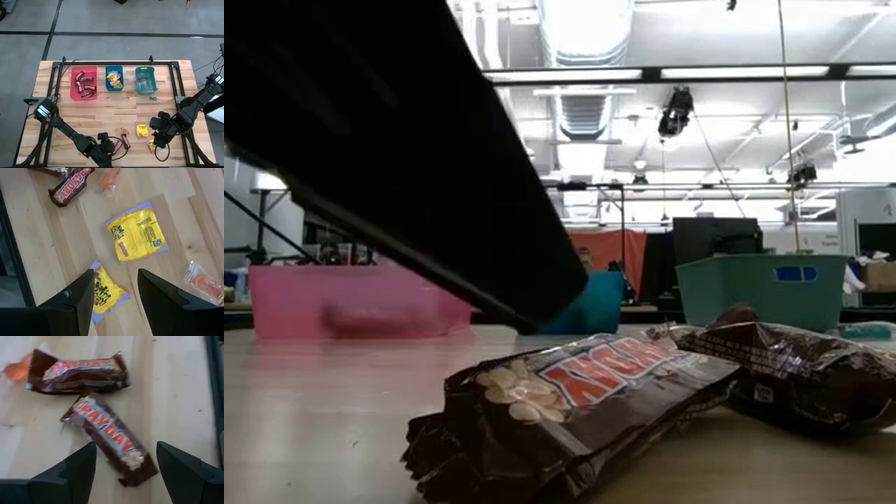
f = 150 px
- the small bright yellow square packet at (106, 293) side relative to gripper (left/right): Left
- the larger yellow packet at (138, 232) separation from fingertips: 14.1 centimetres
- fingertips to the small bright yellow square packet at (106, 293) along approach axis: 10.2 centimetres
